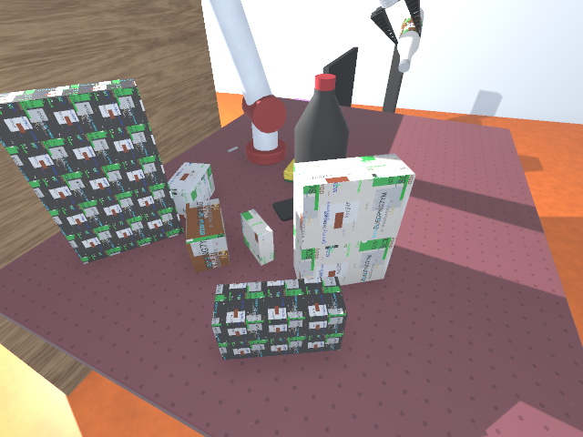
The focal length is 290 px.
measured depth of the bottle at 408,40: 0.82m
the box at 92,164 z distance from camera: 0.47m
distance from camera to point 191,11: 1.20m
